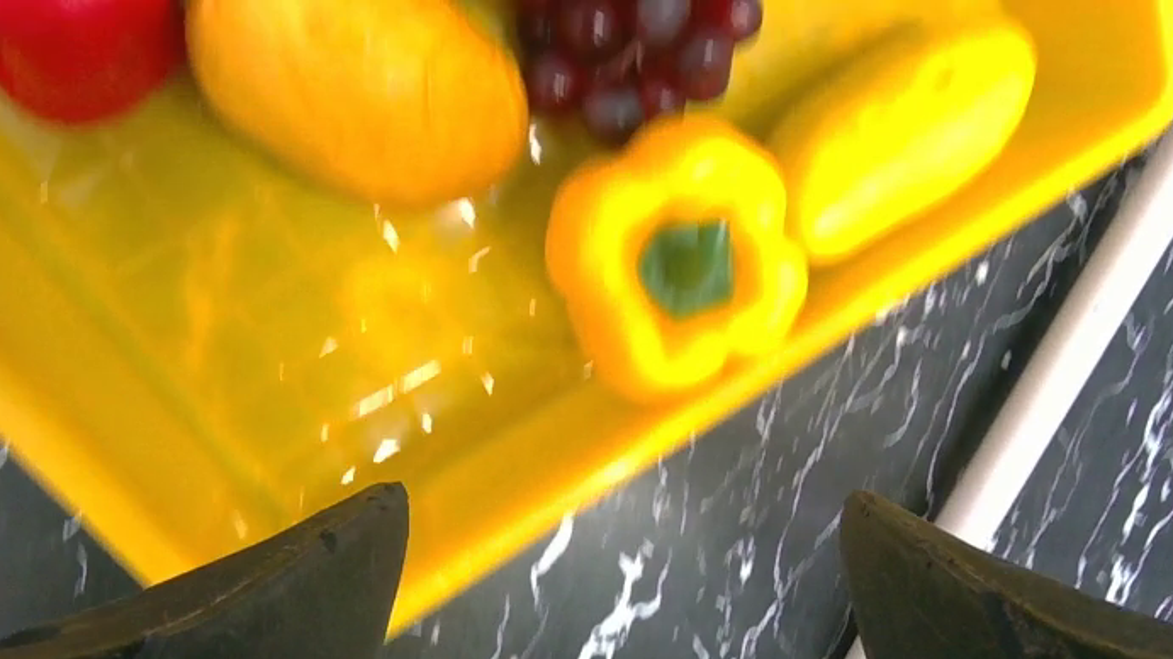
In the real scene, the yellow rectangular plastic tray at (182, 427) and the glossy yellow toy bell pepper at (674, 255) are separated by 17 centimetres, point to point.
